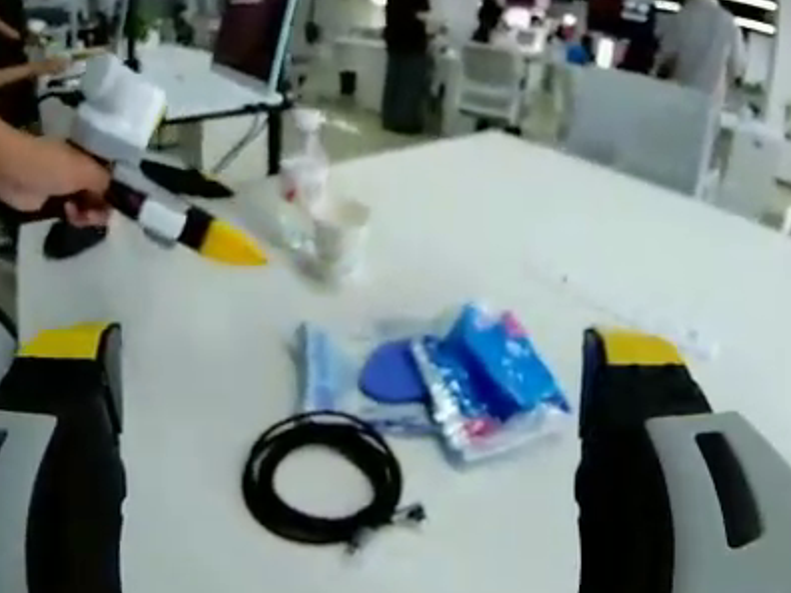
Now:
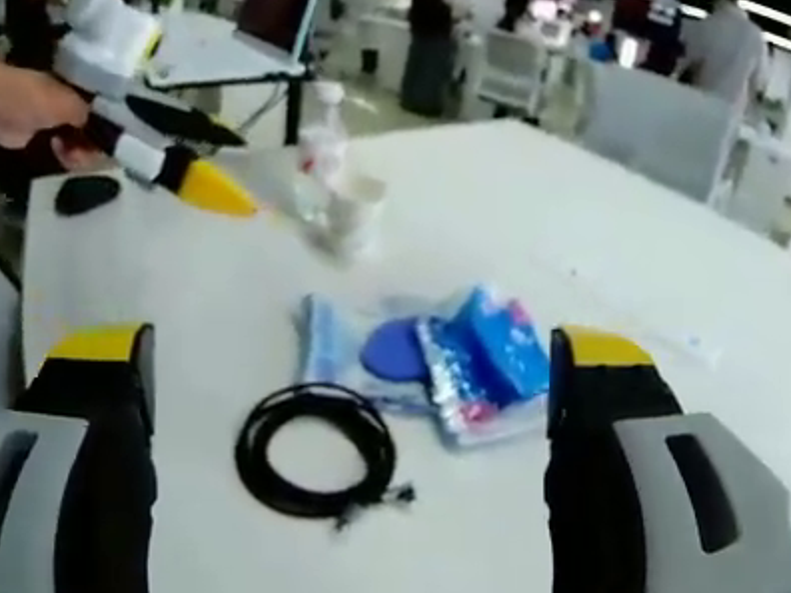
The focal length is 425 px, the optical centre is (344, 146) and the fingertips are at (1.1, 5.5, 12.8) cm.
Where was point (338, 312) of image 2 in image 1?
[332, 339]
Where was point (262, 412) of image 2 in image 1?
[265, 444]
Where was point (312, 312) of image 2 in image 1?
[307, 341]
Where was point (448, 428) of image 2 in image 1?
[452, 445]
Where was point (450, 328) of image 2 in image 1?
[444, 346]
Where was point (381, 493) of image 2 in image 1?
[390, 514]
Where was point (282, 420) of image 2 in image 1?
[286, 450]
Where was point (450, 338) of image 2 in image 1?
[446, 356]
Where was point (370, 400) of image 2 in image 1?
[371, 424]
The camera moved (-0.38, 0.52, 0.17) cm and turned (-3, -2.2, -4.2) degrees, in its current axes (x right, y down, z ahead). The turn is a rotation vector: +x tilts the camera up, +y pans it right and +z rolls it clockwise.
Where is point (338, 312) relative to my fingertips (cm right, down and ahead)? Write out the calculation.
In image 1: (332, 339)
Lens distortion: small
Without the rotation = (332, 339) rotated by (3, 2.2, 4.2) degrees = (335, 312)
Disparity in x = 335 - 338 = -3 px, too small to triangulate
Depth by eye ~ 37.1 cm
Right of the camera ~ -0.5 cm
Down from the camera ~ 15.4 cm
Offset = (right, down, depth) - fingertips = (-0.5, 15.4, 37.1) - (1.1, 5.5, 12.8) = (-1.6, 9.9, 24.3) cm
Would the fingertips close on that exact spot? no
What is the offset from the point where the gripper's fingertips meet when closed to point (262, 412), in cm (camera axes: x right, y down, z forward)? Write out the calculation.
In image 1: (265, 444)
Lens distortion: too large to triangulate
Depth by eye ~ 26.2 cm
Right of the camera ~ -6.0 cm
Down from the camera ~ 19.5 cm
Offset = (right, down, depth) - fingertips = (-6.0, 19.5, 26.2) - (1.1, 5.5, 12.8) = (-7.1, 14.0, 13.4) cm
Would the fingertips close on that exact spot? no
